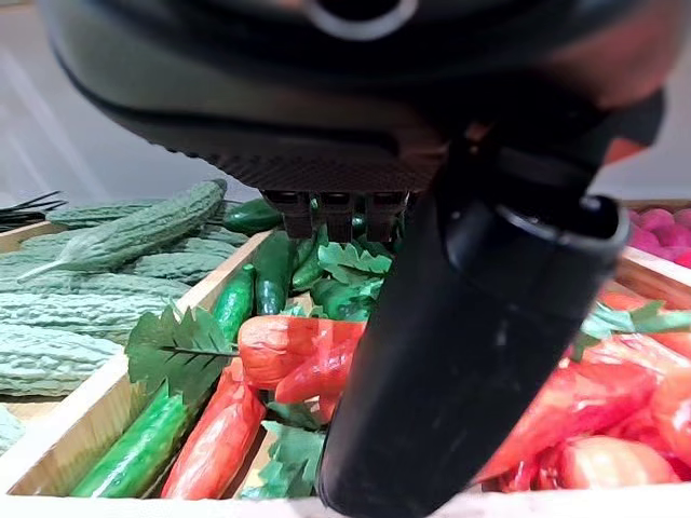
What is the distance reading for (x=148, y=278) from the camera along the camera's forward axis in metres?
0.31

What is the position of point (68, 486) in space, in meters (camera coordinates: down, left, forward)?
(0.086, 0.119, 0.131)

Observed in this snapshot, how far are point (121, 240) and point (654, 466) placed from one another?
1.360 ft

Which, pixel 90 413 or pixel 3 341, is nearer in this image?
pixel 90 413

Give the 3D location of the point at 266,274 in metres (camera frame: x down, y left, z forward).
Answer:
(0.001, 0.088, 0.299)

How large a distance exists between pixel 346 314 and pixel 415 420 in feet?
0.62

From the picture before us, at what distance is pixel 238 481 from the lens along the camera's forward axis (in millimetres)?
153

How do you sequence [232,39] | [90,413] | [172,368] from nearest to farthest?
[232,39] → [90,413] → [172,368]

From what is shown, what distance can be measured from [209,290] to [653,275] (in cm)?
37.2

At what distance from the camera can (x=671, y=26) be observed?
4.1cm

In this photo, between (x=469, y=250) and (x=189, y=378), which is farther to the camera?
(x=189, y=378)

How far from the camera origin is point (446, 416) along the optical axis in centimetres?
6.3

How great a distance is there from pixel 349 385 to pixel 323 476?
36mm

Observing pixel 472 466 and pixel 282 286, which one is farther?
pixel 282 286

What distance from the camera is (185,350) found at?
176 millimetres

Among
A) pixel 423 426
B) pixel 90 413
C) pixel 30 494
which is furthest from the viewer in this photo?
pixel 90 413

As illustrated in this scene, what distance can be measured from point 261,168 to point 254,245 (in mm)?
294

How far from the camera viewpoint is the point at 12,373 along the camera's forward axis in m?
0.20

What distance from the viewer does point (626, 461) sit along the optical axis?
12.4 centimetres

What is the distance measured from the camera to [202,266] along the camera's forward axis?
345mm

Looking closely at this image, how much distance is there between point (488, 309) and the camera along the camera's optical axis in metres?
0.05

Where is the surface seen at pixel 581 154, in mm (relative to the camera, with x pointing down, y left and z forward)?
(-19, -34, 52)

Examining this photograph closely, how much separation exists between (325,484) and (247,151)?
90 millimetres
